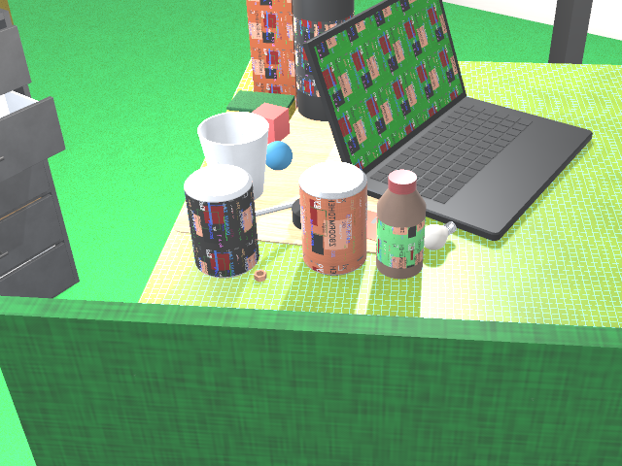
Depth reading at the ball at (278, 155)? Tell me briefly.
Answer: The depth is 105.8 cm.
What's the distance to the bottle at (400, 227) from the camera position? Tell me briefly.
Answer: That's 84.4 cm.
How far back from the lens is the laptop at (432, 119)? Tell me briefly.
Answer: Somewhere near 116.0 cm.
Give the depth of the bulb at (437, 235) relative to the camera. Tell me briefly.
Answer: Depth: 90.9 cm.
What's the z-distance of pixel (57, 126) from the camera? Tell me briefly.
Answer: 197.2 cm from the camera.
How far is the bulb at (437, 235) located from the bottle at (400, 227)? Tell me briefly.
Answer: About 8.3 cm.
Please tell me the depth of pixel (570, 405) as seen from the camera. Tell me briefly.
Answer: 55.7 cm or so.
